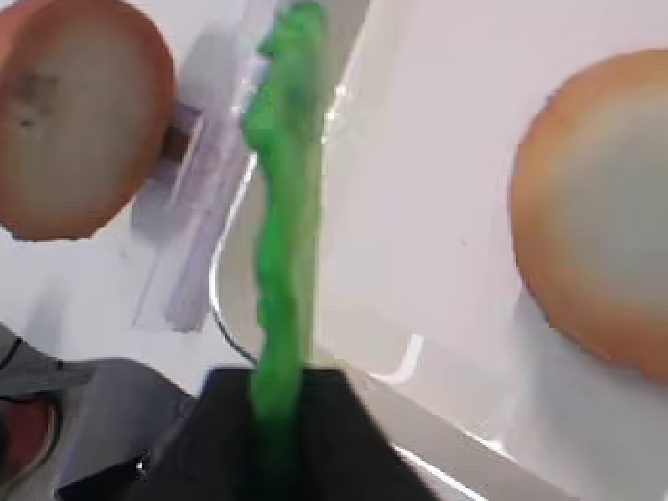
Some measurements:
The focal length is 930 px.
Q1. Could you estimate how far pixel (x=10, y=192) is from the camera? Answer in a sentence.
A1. Its depth is about 31.4 centimeters.

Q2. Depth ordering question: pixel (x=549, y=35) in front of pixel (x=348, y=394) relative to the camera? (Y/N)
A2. N

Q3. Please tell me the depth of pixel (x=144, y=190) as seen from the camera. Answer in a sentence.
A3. The depth is 38.6 centimeters.

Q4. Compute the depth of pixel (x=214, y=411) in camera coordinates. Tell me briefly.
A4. 10.3 centimeters or so.

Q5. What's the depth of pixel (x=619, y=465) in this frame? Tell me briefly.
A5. About 29.4 centimeters.

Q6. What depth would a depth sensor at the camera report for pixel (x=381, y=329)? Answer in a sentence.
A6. It's 33.3 centimeters away.

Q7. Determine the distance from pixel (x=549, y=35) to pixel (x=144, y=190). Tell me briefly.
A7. About 17.4 centimeters apart.

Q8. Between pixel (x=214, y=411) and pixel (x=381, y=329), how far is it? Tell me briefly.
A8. Somewhere around 23.2 centimeters.

